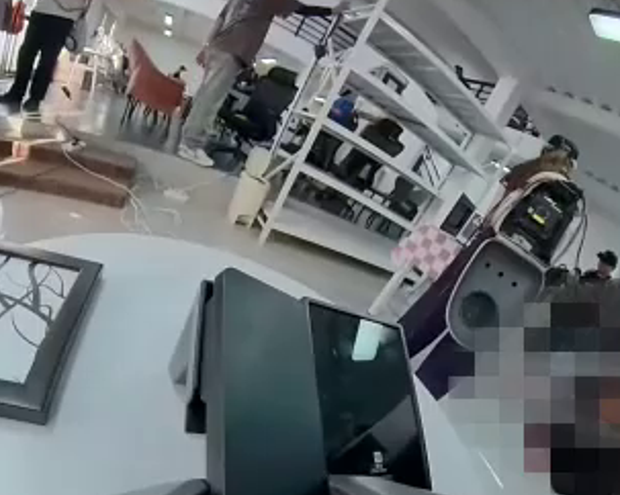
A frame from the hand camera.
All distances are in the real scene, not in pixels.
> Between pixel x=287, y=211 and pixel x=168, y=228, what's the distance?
About 1.20 meters.
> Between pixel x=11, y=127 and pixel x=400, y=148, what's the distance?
About 3.43 meters.
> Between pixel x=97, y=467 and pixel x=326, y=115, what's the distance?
About 2.37 meters.
